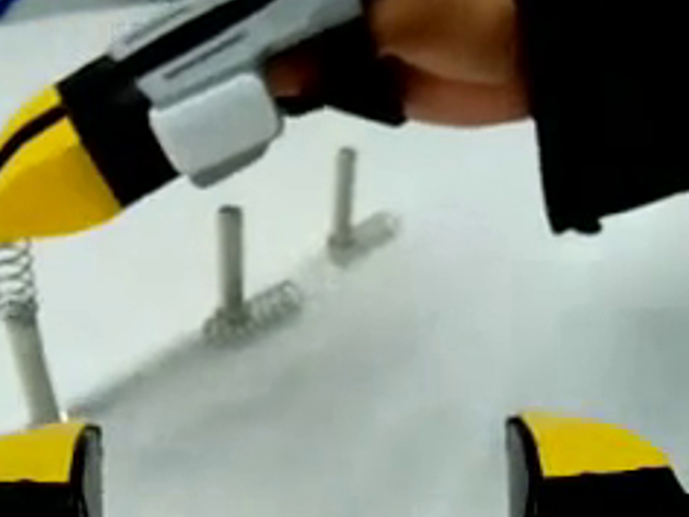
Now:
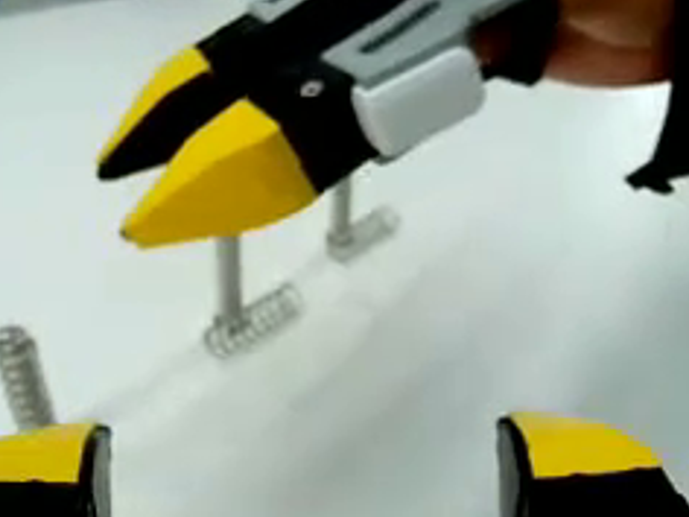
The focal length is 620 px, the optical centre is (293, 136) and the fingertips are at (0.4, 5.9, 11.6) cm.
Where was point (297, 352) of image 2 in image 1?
[296, 345]
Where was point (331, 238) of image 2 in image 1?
[333, 239]
